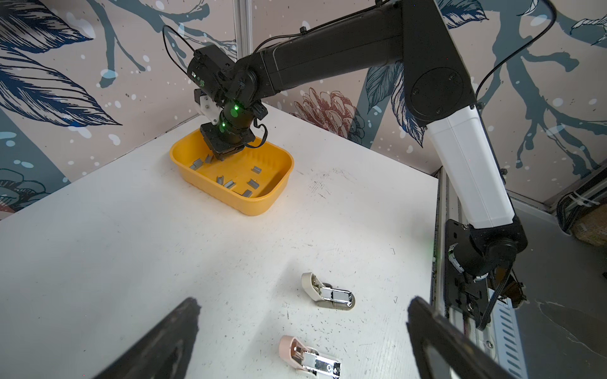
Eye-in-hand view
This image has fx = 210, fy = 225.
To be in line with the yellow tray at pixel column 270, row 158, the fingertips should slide 7 centimeters left.
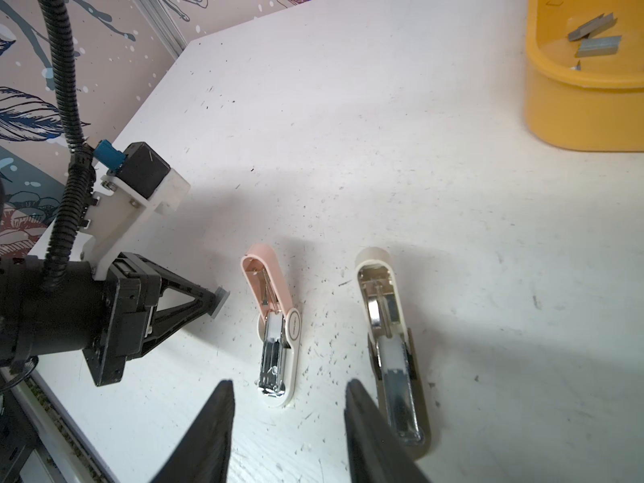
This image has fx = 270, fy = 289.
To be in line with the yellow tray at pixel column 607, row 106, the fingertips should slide 19 centimeters right.
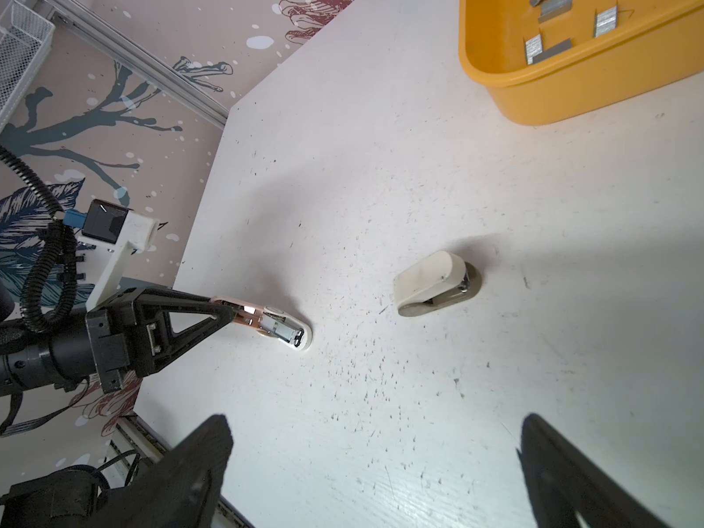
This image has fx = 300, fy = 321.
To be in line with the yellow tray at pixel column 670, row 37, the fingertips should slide 15 centimeters right.
